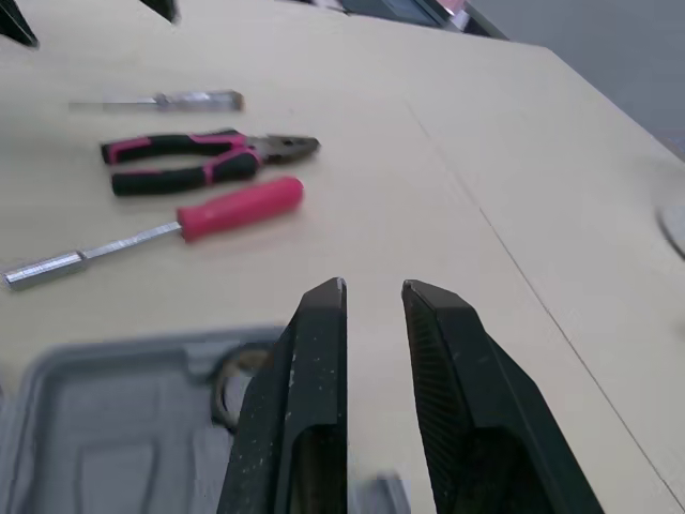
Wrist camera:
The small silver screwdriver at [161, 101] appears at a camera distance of 33.4 cm.
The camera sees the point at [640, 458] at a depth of 24.2 cm.
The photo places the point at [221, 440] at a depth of 17.3 cm.
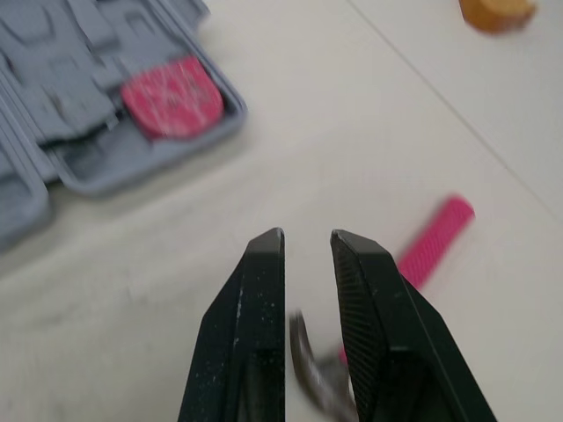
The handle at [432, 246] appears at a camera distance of 22.5 cm.
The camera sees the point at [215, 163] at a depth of 23.0 cm.
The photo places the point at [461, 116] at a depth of 31.0 cm.
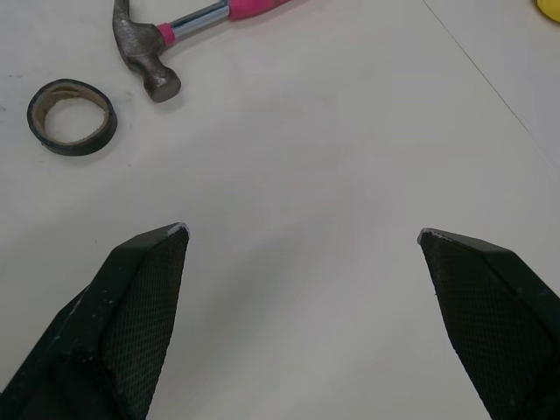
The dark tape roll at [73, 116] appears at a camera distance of 20.1 cm.
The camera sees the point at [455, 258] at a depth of 8.3 cm.
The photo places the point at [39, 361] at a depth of 5.4 cm.
